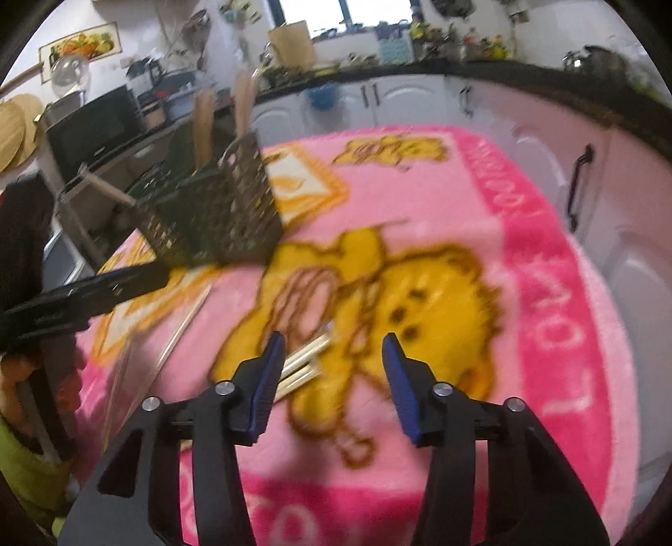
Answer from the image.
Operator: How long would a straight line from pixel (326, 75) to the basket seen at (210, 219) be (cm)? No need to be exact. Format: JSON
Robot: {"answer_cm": 133}
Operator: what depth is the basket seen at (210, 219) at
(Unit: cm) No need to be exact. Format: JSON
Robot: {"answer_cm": 23}
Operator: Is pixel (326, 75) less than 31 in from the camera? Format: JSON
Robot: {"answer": false}
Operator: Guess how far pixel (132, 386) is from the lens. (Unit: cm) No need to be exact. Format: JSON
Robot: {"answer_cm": 17}
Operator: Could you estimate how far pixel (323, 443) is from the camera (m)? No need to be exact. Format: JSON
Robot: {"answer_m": 0.12}
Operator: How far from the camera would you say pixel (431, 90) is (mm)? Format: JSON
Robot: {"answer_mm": 1005}
